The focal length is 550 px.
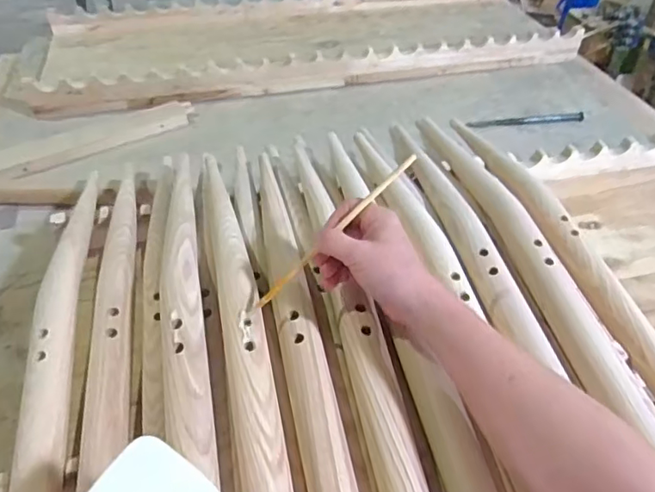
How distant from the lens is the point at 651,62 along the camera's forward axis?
5.677ft

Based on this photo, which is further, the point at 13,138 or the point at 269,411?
the point at 13,138

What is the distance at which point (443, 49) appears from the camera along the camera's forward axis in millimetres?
1064

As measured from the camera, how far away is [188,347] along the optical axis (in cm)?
47.6

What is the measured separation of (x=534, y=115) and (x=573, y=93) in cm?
13.5

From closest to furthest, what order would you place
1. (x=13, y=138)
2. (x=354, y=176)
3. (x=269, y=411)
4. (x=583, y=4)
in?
(x=269, y=411) → (x=354, y=176) → (x=13, y=138) → (x=583, y=4)

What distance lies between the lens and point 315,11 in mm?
1271

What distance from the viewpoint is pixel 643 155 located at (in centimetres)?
81.8

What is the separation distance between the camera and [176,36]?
1179 mm

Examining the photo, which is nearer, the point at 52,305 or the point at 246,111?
the point at 52,305

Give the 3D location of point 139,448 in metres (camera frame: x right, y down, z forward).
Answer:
(-0.117, 0.126, 0.352)

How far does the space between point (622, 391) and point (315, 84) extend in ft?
2.53

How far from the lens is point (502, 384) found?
0.38 meters

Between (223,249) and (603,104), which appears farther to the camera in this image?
(603,104)

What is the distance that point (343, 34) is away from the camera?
3.961 feet

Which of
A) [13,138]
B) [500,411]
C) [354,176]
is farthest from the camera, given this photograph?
[13,138]

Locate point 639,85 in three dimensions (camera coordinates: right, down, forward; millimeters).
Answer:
(1037, -533, 1798)

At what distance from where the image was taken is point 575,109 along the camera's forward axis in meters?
0.99

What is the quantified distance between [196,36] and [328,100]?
0.37 metres

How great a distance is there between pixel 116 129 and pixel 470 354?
76.1cm

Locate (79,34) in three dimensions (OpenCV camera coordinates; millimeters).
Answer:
(-537, -460, 1196)

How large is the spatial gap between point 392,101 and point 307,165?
397 millimetres

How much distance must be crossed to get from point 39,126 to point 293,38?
548 mm
